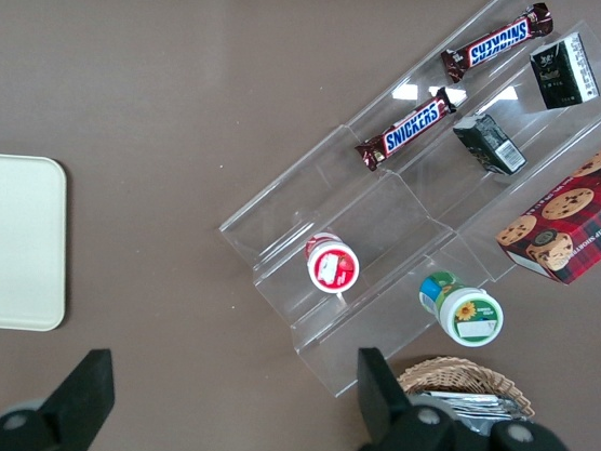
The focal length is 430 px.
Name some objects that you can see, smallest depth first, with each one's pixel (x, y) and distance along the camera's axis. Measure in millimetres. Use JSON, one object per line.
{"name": "white plastic jar", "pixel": [471, 317], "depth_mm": 372}
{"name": "white plastic jar", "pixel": [333, 267], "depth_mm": 409}
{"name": "chocolate candy bar", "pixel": [481, 135], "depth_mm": 481}
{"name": "chocolate candy bar", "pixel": [374, 150], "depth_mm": 523}
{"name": "brown wicker basket", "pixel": [455, 374], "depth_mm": 592}

